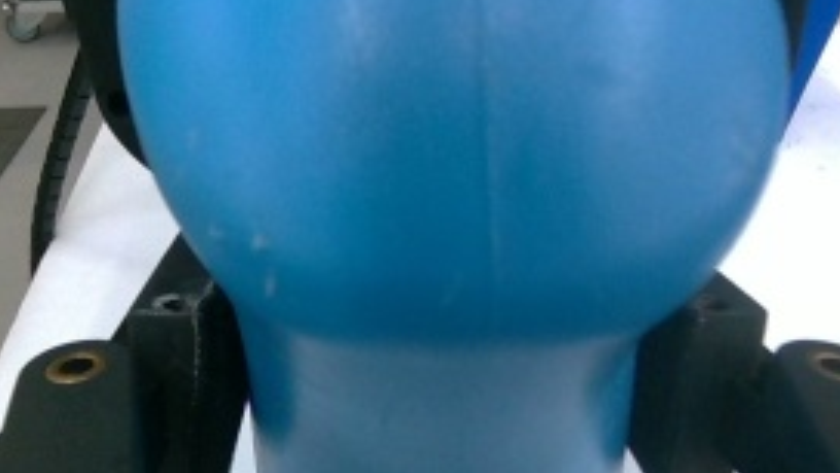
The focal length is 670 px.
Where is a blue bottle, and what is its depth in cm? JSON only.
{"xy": [455, 29], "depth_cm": 4.7}
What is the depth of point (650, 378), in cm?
8.1
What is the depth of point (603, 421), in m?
0.074
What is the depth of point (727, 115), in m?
0.051
